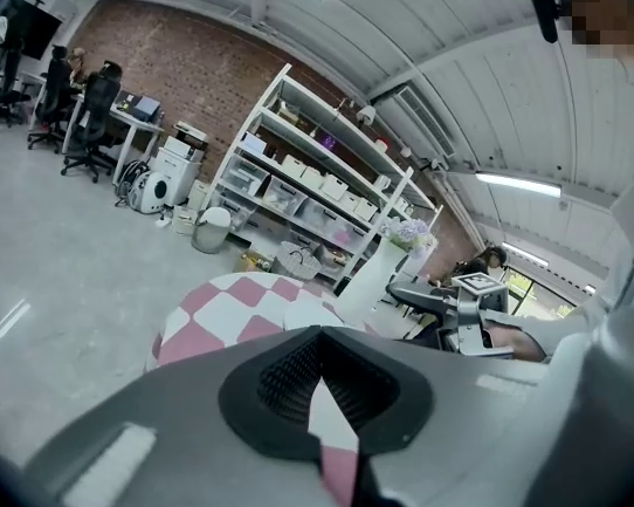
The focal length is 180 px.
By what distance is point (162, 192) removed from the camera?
1355mm

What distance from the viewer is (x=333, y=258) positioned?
2.103m

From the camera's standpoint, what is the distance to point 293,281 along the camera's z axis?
48.8 cm

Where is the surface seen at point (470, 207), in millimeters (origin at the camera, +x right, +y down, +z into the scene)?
(3855, -1105, 3487)

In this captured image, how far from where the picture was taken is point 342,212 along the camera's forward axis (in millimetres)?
2574

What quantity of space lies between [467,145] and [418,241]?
2.730m

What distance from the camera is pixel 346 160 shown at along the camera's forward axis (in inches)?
94.69

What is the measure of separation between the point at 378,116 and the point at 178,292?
10.305 feet

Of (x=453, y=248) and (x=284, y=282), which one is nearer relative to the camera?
(x=284, y=282)

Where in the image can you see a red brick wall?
[178,72]

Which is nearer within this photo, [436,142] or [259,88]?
[259,88]

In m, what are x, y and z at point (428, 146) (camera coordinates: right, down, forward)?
(1.724, -1.632, 2.175)

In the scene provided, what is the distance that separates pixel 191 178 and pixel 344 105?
7.578 feet

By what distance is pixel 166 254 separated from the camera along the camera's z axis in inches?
44.91

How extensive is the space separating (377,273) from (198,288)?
15.05 inches

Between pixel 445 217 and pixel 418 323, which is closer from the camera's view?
pixel 418 323

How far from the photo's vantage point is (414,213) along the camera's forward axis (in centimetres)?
303.1

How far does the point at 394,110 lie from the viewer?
1.870 metres
